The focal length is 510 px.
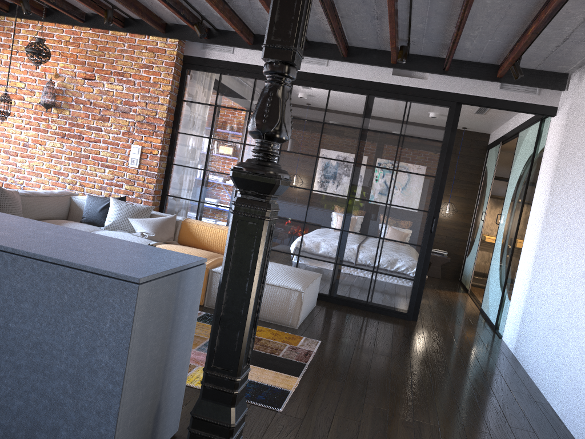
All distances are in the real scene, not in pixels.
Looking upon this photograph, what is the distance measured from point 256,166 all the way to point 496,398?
2.77 metres

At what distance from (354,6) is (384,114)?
60.6 inches

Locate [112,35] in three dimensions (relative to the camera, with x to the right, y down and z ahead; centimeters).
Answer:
(-207, -217, 585)

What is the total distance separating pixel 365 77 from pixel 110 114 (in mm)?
2956

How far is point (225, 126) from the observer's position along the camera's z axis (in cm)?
582

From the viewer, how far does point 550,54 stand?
4.39m

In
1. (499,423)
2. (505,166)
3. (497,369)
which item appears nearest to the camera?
(499,423)

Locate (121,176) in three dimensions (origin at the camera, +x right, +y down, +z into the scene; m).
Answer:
(-1.99, -0.53, 5.90)

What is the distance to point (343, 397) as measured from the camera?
3130mm

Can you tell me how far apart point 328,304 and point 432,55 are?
2789 mm

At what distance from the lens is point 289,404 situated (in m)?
2.90

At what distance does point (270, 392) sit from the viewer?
118 inches

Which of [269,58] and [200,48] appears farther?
[200,48]

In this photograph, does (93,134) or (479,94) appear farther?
(93,134)

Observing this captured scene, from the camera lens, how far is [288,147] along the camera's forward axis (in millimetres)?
5679

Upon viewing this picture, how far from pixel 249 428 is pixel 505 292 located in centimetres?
420

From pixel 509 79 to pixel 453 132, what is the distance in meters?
0.73

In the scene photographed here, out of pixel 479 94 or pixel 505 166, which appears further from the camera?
pixel 505 166

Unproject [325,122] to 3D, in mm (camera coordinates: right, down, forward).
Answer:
(368, -1109, 5578)

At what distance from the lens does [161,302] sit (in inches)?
75.1

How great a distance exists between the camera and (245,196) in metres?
1.93

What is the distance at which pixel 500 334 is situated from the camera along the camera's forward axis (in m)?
5.62

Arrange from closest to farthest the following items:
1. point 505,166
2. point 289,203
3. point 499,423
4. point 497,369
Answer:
1. point 499,423
2. point 497,369
3. point 289,203
4. point 505,166
